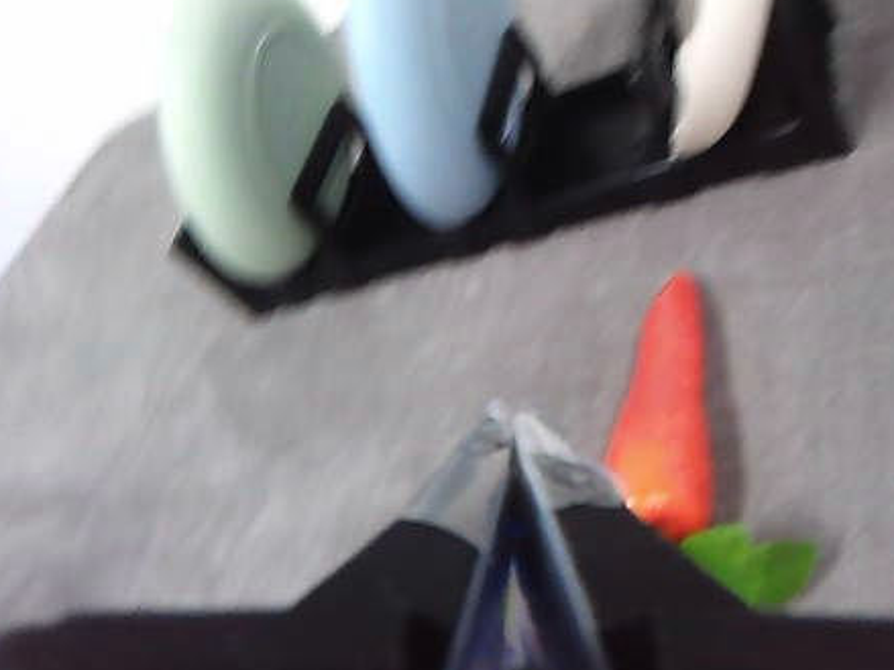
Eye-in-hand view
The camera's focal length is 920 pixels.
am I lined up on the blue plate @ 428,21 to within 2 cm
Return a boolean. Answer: False
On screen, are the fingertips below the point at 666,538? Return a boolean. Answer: False.
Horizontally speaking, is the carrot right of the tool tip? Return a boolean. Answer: True
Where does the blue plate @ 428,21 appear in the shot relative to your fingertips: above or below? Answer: Above.
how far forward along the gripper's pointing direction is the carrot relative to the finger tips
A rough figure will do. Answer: ~18 cm.
